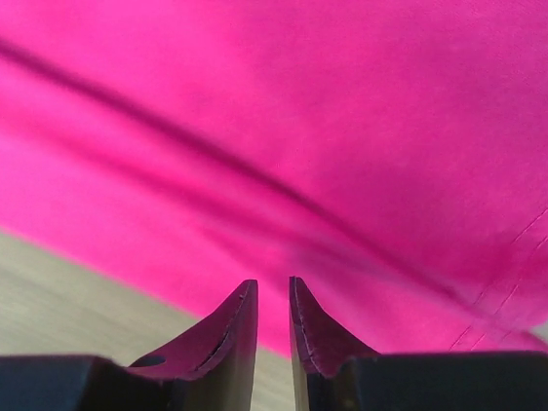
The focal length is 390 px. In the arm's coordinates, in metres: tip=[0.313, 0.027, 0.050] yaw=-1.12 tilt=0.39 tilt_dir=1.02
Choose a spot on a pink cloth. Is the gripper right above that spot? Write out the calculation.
Pink cloth: at (391, 153)
Going straight down, the gripper lands at: (288, 246)
Offset right in the picture ≈ 0.039 m
Offset up in the picture ≈ 0.047 m
Picture right, in the arm's axes = (cos(yaw), sin(yaw)) = (cos(-1.12), sin(-1.12)) = (0.436, -0.900)
Picture up, in the arm's axes = (-sin(yaw), cos(yaw)) = (0.900, 0.436)
Move = offset right · picture right + offset up · picture up = 0.039 · (0.436, -0.900) + 0.047 · (0.900, 0.436) = (0.059, -0.015) m
New position = tip + move = (0.313, 0.027) + (0.059, -0.015) = (0.372, 0.012) m
Distance to move = √(0.059² + (-0.015)²) = 0.061 m
Lined up (within 0.02 m)? 0.061 ≥ 0.02, so no
